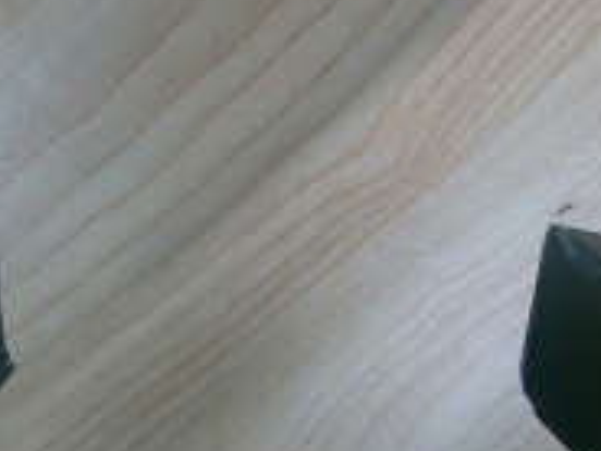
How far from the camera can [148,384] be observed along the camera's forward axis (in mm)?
160

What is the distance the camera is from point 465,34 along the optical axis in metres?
0.185

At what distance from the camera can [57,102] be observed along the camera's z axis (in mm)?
166

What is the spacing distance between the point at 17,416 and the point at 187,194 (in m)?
0.065

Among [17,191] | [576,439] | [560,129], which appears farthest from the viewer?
[560,129]

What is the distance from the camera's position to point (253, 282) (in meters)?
0.167

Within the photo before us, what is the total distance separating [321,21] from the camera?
7.06 inches

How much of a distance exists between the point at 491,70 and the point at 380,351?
0.074 metres

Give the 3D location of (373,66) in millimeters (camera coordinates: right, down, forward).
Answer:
(17, -38, 180)

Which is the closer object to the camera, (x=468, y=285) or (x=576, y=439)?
(x=576, y=439)

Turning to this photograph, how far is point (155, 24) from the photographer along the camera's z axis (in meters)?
0.172

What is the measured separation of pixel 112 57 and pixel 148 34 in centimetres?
1.0

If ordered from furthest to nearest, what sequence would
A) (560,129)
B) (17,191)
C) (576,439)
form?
(560,129), (17,191), (576,439)

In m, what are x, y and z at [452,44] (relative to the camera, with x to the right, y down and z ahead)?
(0.036, -0.044, 0.184)

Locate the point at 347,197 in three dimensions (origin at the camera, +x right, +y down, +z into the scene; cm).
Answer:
(1.1, -0.6, 17.4)

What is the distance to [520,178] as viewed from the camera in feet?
0.596

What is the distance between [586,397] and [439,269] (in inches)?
3.16

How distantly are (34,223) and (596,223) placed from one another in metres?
0.136

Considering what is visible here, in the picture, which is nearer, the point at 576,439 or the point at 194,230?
the point at 576,439

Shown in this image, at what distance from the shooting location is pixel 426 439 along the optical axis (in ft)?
0.554

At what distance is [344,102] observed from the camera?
177 mm

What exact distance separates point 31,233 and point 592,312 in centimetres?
12.0

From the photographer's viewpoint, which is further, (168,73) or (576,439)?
(168,73)
